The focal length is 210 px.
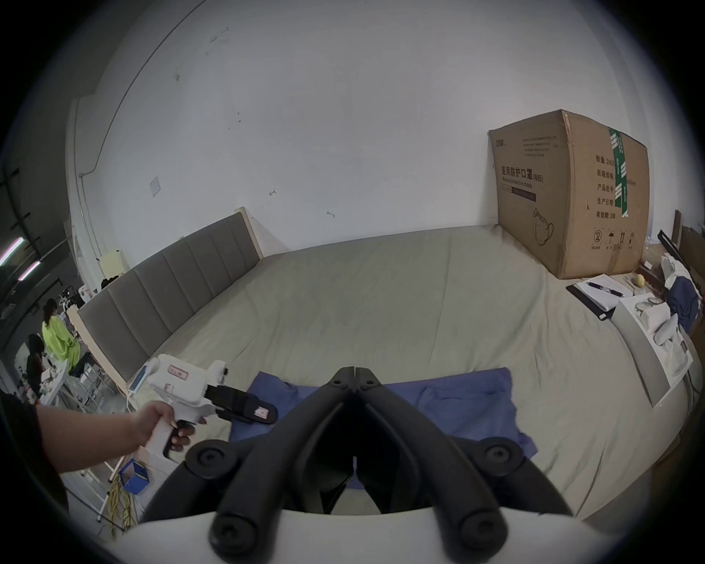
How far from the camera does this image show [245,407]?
0.27m

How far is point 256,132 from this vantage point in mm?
955

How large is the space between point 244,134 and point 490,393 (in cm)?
158.2

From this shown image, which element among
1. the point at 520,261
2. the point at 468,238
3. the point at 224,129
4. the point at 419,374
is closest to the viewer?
the point at 419,374

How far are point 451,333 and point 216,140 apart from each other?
5.509ft

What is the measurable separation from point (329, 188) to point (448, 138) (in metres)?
0.68

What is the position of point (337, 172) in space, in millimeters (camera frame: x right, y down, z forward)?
(-76, -586, 1015)

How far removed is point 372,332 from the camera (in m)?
0.47

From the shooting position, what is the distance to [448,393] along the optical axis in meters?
0.29

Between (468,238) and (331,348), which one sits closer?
(331,348)

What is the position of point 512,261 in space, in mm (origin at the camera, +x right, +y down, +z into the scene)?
(551, -72, 580)

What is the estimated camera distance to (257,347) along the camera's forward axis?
1.684ft

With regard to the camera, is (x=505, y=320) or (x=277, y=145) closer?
(x=505, y=320)

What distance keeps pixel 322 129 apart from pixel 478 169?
2.741ft

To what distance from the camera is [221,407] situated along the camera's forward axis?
24.5 cm

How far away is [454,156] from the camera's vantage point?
0.84m

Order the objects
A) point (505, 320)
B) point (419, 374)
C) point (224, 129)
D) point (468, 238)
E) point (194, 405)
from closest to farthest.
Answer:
point (194, 405) → point (419, 374) → point (505, 320) → point (468, 238) → point (224, 129)

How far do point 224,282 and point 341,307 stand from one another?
828mm

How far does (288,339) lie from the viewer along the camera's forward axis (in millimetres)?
520

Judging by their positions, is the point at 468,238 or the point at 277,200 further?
the point at 277,200

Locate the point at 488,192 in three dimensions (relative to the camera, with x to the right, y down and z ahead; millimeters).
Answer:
(710, -467, 879)

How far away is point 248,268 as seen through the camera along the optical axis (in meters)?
1.24

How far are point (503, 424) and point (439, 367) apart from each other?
0.523 ft
